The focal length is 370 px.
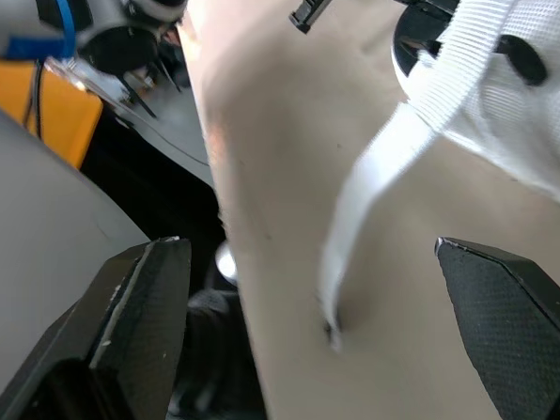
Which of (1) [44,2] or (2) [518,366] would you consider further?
(1) [44,2]

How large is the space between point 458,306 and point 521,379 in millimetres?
25

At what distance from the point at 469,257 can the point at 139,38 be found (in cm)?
30.6

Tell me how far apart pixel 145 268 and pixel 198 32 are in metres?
0.40

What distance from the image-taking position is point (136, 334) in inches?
2.45

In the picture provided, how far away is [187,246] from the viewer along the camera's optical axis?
99 millimetres

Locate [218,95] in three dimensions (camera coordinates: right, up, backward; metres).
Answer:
(-0.055, 0.102, -0.330)

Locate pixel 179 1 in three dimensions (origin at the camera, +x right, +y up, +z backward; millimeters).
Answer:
(-78, 161, -284)

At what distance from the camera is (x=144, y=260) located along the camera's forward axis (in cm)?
7.5

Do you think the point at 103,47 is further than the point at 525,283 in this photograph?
Yes

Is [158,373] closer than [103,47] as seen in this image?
Yes

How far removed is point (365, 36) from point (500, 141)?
0.548ft

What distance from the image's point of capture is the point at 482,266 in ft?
0.27

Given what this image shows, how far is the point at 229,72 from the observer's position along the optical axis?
336 millimetres

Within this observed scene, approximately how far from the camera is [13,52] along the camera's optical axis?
270 mm

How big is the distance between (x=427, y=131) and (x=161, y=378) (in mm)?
97

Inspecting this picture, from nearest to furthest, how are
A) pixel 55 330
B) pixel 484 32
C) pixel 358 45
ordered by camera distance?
pixel 55 330 → pixel 484 32 → pixel 358 45

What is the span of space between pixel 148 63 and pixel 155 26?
43 millimetres

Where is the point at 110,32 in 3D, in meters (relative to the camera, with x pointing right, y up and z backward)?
(-0.132, 0.138, -0.284)

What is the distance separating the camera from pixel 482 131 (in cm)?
13.7

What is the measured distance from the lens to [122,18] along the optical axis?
0.917 feet

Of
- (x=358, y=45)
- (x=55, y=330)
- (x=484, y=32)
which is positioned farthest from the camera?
(x=358, y=45)

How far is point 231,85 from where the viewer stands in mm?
328
